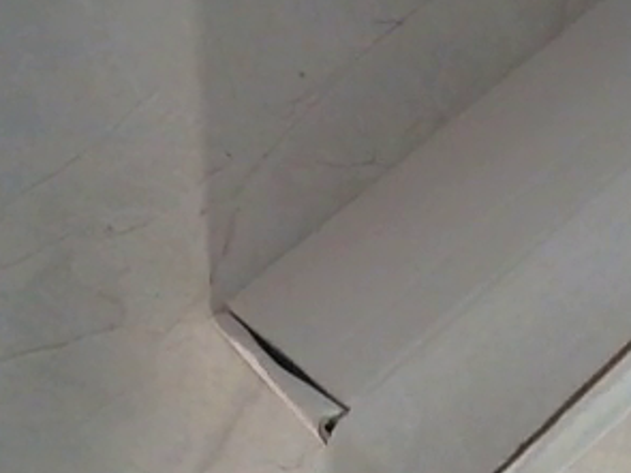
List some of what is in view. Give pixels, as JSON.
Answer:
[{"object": "box", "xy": [610, 185]}]

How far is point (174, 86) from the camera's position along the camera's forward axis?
0.226 m

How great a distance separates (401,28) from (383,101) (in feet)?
0.069

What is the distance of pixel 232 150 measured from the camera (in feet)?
0.756

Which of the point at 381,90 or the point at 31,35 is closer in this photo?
the point at 31,35

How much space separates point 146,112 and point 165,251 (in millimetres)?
37

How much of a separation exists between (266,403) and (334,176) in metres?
0.067

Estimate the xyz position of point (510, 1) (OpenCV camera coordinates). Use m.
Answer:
(0.057, -0.068, 0.248)

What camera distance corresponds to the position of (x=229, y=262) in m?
0.231

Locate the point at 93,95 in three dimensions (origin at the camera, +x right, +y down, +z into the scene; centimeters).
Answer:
(-5.7, -3.6, 22.2)

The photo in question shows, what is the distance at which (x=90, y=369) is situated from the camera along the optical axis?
22.4 cm

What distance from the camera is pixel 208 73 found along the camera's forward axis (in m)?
0.228

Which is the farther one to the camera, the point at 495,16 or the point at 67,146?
the point at 495,16

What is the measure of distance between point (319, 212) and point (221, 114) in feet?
0.125

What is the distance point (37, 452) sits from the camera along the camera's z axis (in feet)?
0.726

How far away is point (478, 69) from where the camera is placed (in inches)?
9.69

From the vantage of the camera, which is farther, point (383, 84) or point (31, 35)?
point (383, 84)

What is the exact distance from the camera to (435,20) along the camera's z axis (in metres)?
0.243
